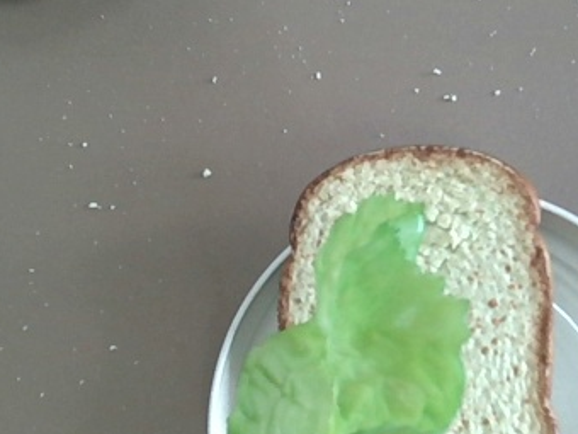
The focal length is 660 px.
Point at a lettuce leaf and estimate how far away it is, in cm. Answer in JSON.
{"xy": [356, 387], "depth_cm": 15.8}
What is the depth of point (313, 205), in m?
0.267
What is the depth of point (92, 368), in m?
0.322
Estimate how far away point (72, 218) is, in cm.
34.3
